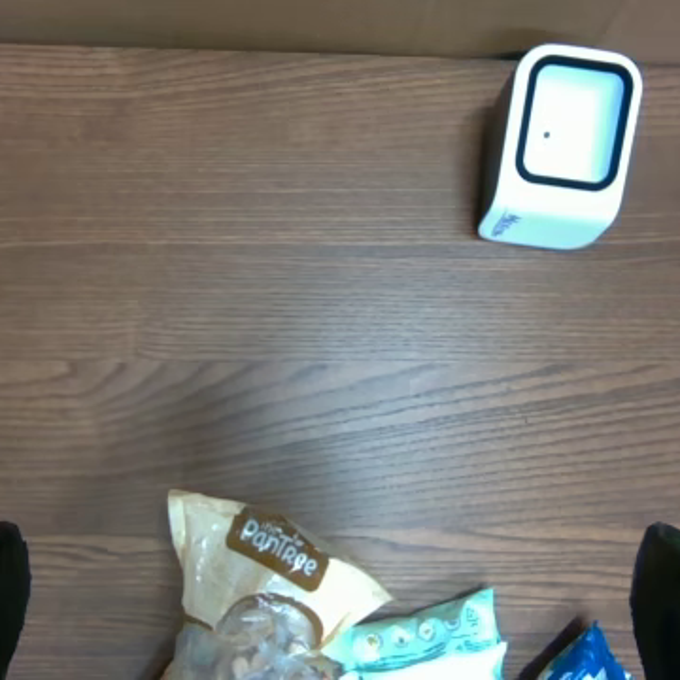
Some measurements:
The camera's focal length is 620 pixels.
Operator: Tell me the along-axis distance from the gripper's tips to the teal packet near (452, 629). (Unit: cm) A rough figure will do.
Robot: Around 21 cm.
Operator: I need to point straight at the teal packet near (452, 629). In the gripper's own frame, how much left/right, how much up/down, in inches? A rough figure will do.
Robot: Right by 3 in, down by 11 in.
